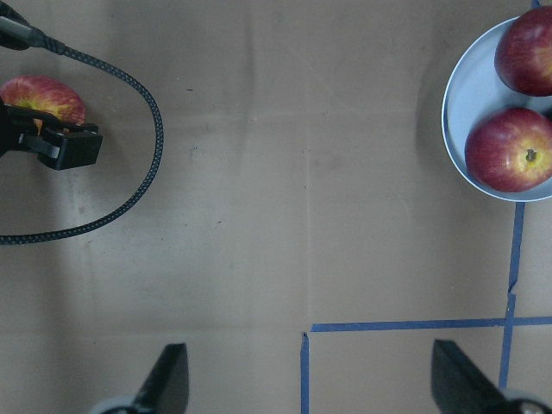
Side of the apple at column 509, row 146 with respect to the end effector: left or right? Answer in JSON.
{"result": "right"}
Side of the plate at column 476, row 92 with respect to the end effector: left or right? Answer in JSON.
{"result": "right"}
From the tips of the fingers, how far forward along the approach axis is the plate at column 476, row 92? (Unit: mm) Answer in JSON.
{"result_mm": 258}
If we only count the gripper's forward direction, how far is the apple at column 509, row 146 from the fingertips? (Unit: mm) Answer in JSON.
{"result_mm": 204}
